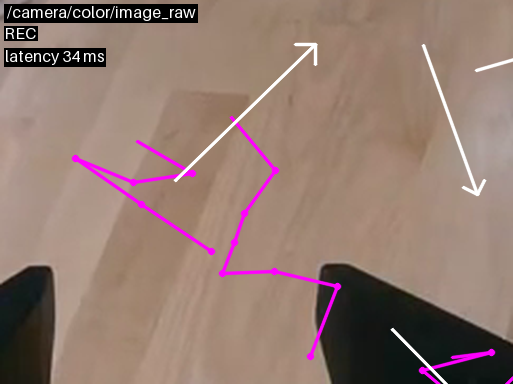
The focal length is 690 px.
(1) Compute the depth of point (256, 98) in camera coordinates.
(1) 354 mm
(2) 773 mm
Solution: (1) 354 mm
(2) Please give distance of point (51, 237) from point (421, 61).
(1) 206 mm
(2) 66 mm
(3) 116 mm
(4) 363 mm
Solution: (1) 206 mm
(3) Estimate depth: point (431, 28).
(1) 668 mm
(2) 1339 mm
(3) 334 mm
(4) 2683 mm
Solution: (3) 334 mm
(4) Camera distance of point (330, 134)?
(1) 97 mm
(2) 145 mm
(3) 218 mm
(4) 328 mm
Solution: (4) 328 mm
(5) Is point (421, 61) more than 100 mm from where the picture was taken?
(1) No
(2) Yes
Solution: (2) Yes
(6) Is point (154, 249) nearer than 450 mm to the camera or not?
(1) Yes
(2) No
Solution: (1) Yes
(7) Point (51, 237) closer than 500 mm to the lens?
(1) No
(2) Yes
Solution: (2) Yes
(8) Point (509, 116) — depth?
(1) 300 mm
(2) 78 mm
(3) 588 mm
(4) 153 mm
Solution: (1) 300 mm
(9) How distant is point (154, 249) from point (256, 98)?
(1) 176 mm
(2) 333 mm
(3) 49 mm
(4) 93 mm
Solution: (4) 93 mm
